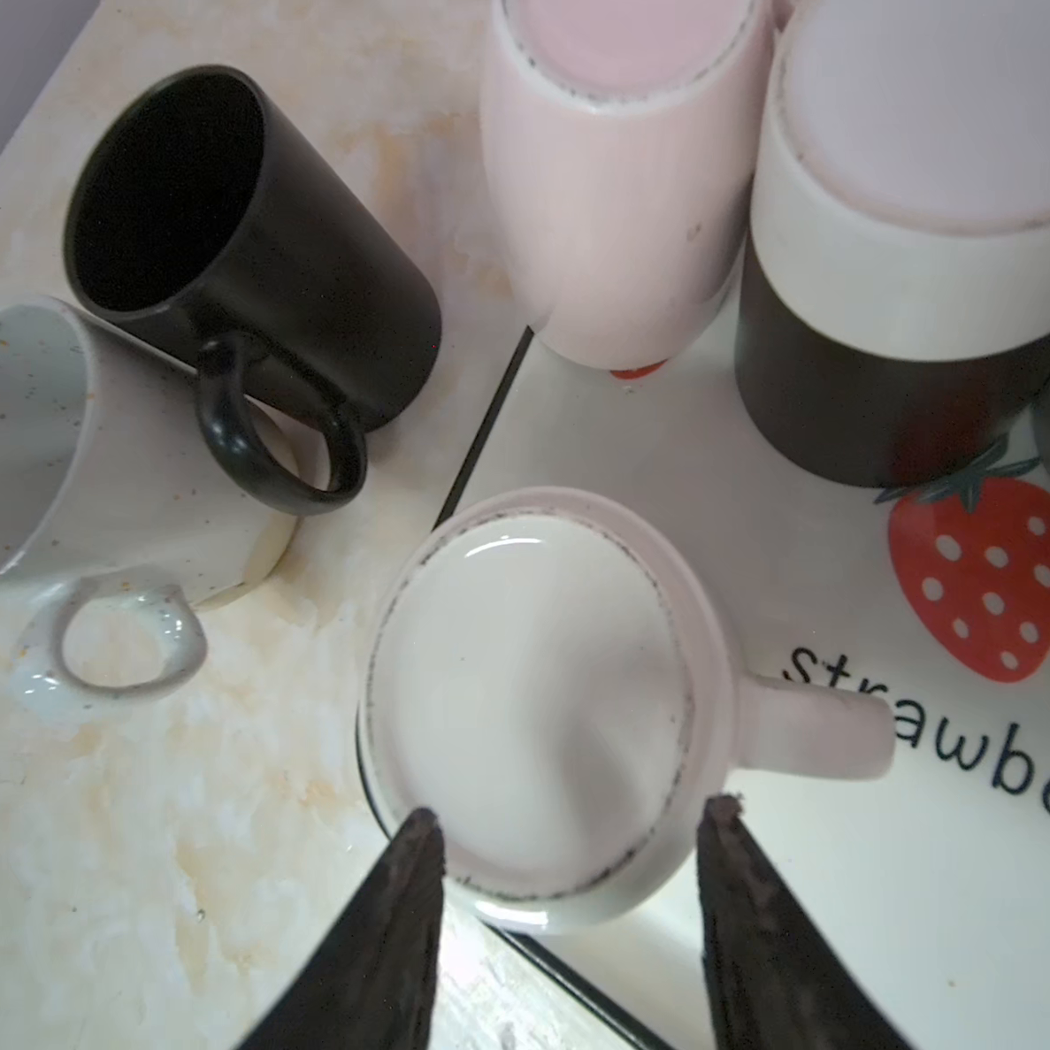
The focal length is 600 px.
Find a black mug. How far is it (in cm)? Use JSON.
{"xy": [227, 251], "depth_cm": 15.9}
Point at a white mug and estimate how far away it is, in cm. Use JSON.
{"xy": [62, 491], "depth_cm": 16.1}
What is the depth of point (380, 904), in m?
0.073
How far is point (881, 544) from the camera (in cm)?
17.9
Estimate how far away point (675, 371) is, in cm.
21.3
